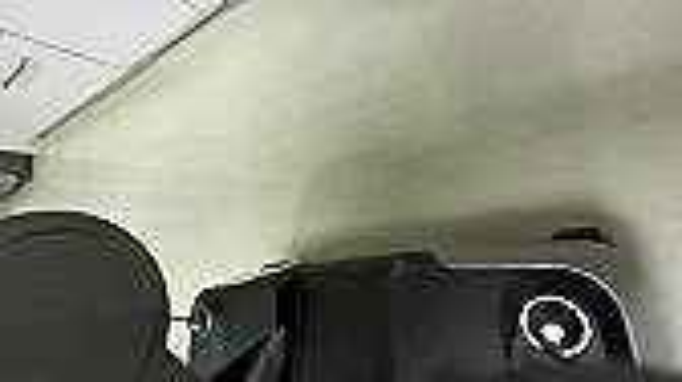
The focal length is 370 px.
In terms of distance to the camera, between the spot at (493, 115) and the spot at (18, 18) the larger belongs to the spot at (18, 18).
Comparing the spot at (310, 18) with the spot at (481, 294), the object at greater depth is the spot at (310, 18).
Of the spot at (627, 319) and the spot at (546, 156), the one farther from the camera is the spot at (546, 156).
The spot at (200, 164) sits 1.135 meters from the camera.
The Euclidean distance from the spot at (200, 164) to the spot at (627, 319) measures 1.082 meters.
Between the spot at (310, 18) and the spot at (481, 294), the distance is 0.785 meters.
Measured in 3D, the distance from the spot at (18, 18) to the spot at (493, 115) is 1.179 meters.
